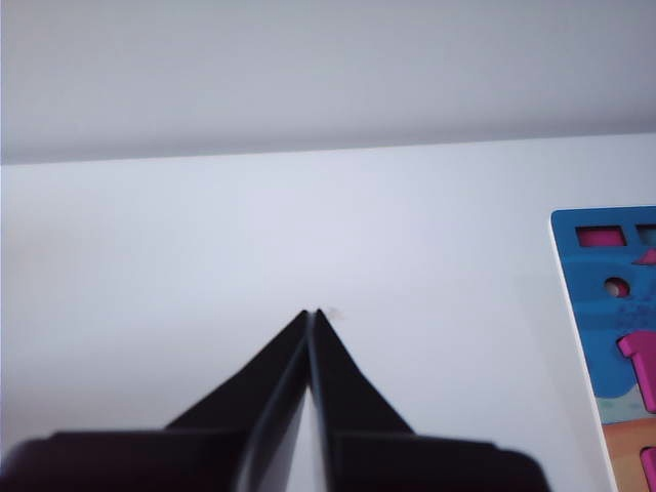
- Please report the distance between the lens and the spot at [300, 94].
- 0.527 metres.
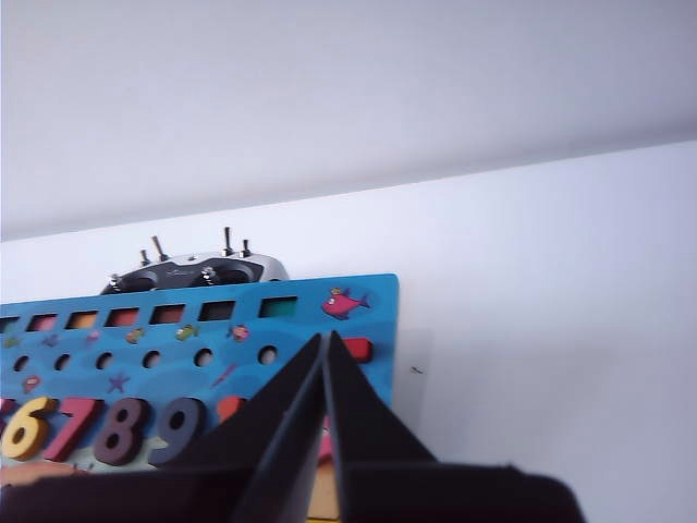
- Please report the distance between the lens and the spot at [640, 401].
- 0.284 metres.
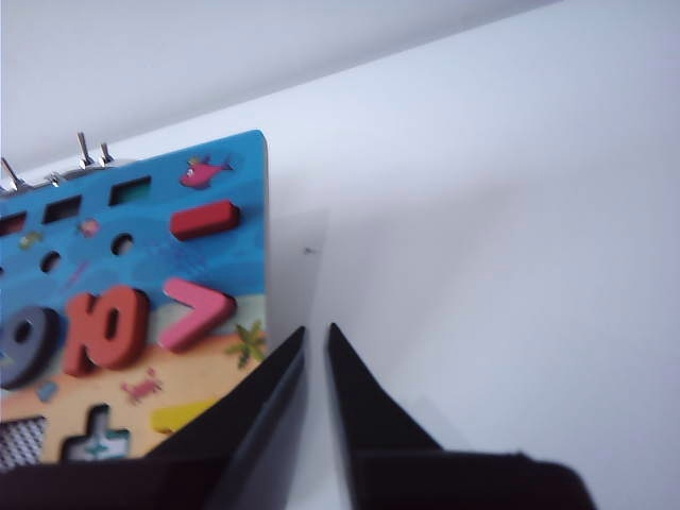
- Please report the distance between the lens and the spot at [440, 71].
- 0.439 metres.
